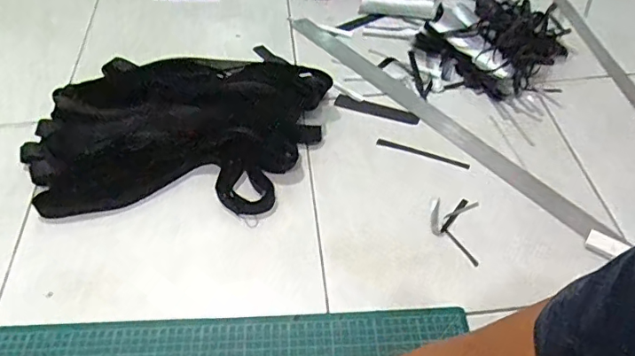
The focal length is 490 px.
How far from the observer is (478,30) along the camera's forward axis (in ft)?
2.813

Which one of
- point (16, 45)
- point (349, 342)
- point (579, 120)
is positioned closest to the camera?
point (349, 342)

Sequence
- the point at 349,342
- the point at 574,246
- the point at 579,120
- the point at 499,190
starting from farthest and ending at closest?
the point at 579,120 > the point at 499,190 > the point at 574,246 > the point at 349,342

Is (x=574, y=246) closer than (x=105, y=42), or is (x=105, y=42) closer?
(x=574, y=246)

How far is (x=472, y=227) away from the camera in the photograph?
654 millimetres

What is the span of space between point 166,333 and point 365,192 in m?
0.320

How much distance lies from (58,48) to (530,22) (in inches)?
32.79

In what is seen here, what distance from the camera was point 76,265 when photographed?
0.637 m

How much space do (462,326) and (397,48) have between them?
0.518 meters

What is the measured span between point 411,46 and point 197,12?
17.16 inches

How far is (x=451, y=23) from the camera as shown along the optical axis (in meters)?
0.890

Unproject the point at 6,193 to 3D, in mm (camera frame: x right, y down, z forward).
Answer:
(-438, 22, 695)

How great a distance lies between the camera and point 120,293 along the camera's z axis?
0.620 metres

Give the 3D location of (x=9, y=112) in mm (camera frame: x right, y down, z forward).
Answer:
(-505, -108, 807)

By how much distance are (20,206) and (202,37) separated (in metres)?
0.452

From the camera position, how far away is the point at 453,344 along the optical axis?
0.317 m

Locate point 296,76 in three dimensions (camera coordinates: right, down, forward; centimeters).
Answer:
(-3.3, -15.9, 77.0)

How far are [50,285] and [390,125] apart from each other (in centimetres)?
52.4

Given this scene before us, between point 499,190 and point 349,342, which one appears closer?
point 349,342

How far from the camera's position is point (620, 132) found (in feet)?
2.499

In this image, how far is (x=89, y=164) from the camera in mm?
705

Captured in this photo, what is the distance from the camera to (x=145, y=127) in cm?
73.0

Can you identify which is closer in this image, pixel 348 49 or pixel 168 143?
pixel 168 143
